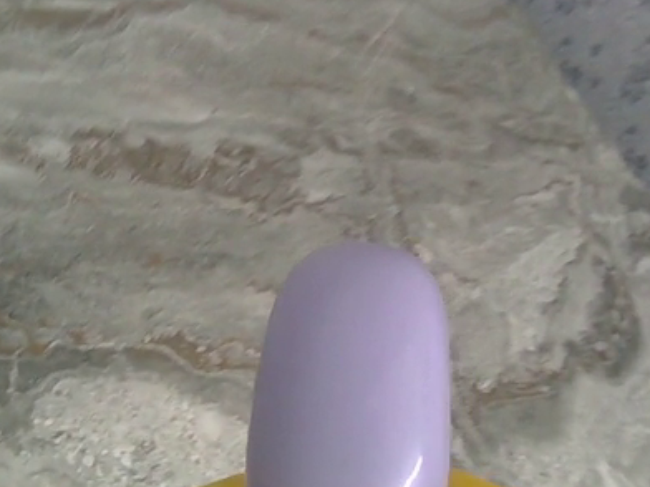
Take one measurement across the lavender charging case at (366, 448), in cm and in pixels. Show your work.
Actual size: about 1.9 cm
Edges: (247, 441), (449, 453)
Apparent size = sqrt((449 - 247)^2 + (453 - 441)^2) = 202 px
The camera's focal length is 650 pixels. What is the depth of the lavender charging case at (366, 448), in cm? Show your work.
Depth = focal length * actual size / apparent size = 650 * 1.9 / 202 = 6.1 cm
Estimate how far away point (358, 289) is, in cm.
6.8
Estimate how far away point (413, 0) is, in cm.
52.5
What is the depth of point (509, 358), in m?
0.37
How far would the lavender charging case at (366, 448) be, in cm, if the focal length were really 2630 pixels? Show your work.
Depth = focal length * actual size / apparent size = 2630 * 1.9 / 202 = 24.7 cm
